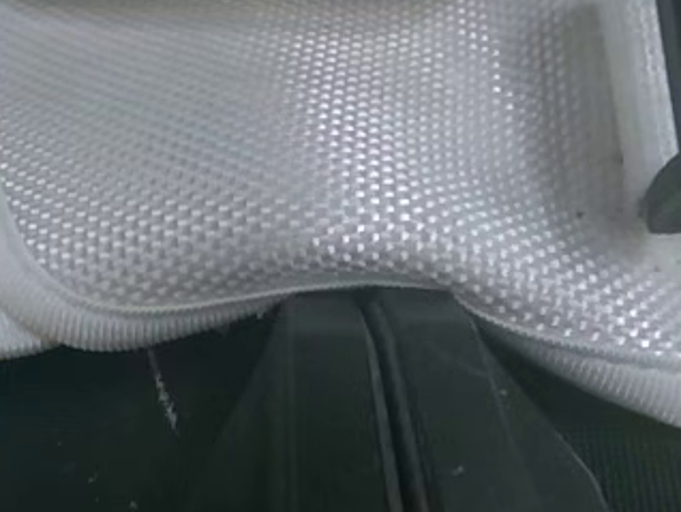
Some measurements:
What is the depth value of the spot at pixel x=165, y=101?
10.5 centimetres

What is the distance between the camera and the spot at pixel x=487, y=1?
10.9 centimetres

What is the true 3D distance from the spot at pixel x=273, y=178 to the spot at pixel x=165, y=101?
2.2 centimetres

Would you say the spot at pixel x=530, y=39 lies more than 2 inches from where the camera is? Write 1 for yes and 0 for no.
1

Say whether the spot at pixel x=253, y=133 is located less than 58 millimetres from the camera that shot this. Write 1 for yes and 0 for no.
0

